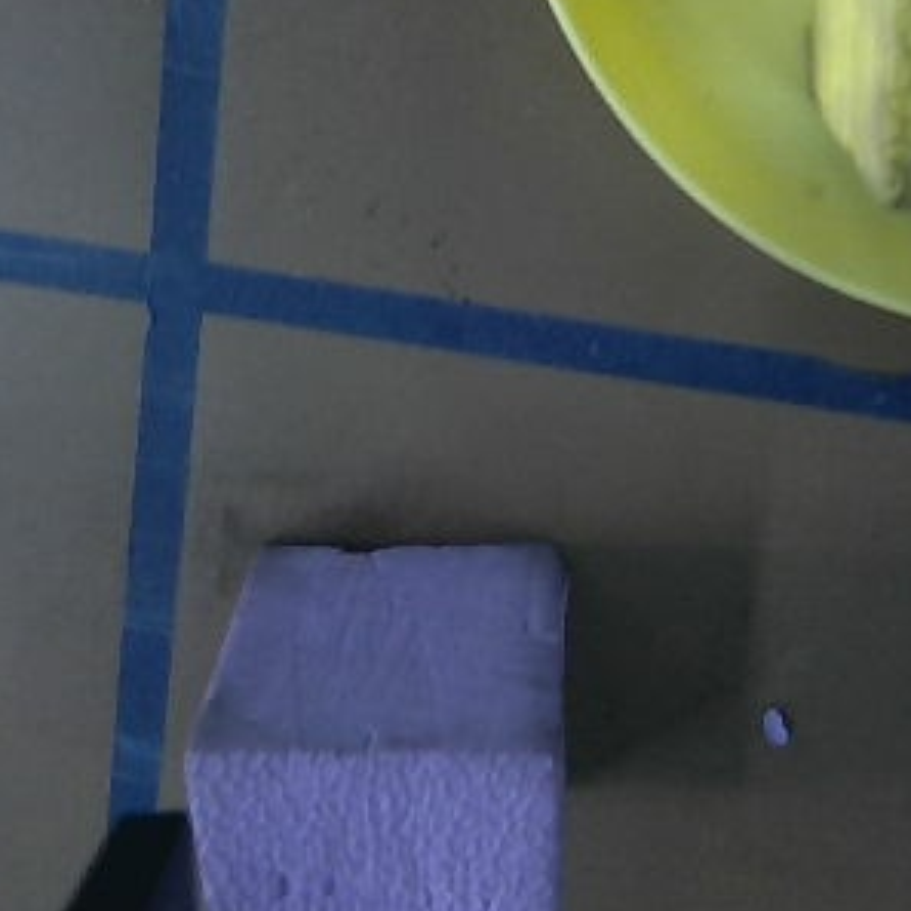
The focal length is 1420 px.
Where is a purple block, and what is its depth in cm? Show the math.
Position in the image: (375, 753)
Edges: (188, 792), (559, 792)
Size in the image = 559 − 188 = 371 px
True size ≈ 5.7 cm
Distance = focal length × true size ÷ size in the image = 1420 × 5.7 ÷ 371 = 21.8 cm
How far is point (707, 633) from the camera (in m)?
0.278
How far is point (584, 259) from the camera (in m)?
0.252
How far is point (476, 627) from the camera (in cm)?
24.9
